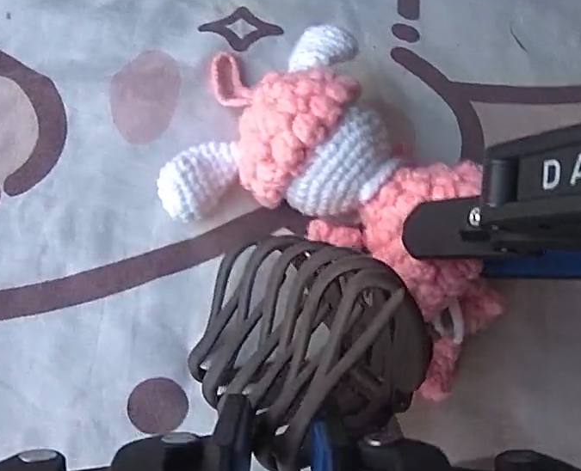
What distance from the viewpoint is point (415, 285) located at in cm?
21.0

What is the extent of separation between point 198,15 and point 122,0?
0.120 feet

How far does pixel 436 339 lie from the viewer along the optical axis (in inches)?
8.79

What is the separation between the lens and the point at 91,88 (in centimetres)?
25.7

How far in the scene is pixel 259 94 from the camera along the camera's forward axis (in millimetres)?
231

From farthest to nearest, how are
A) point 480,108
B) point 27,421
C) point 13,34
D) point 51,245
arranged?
point 480,108, point 13,34, point 51,245, point 27,421

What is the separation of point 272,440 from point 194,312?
0.300 ft

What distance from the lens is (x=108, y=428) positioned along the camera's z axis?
208mm

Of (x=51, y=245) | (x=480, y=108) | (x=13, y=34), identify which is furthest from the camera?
(x=480, y=108)

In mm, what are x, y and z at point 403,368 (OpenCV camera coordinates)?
(29, 35, 164)

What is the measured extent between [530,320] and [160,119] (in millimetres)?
175

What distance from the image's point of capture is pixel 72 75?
0.846 ft

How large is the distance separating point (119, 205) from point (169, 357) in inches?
2.41

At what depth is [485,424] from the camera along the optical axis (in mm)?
235

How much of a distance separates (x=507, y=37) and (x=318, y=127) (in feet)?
0.54

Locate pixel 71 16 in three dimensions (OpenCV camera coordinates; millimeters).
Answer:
(-99, -101, 270)

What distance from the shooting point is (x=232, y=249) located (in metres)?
0.24

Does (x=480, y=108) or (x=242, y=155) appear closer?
(x=242, y=155)

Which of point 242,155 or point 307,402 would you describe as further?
point 242,155

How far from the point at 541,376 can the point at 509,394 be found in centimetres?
1.8

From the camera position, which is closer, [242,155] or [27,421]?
[27,421]

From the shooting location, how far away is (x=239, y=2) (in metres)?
0.29

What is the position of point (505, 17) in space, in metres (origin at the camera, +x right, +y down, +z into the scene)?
(0.118, -0.121, 0.327)
